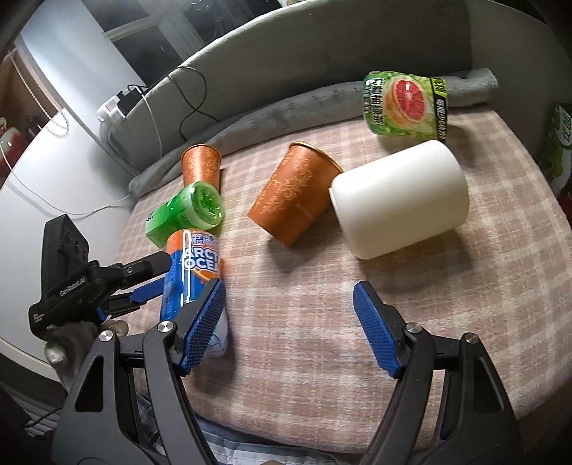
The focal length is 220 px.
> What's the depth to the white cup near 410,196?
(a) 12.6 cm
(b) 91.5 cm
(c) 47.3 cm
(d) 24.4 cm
a
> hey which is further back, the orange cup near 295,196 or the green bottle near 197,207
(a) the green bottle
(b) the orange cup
a
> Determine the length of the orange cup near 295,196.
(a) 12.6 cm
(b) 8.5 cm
b
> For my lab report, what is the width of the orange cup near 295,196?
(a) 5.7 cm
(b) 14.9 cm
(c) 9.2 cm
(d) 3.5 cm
a
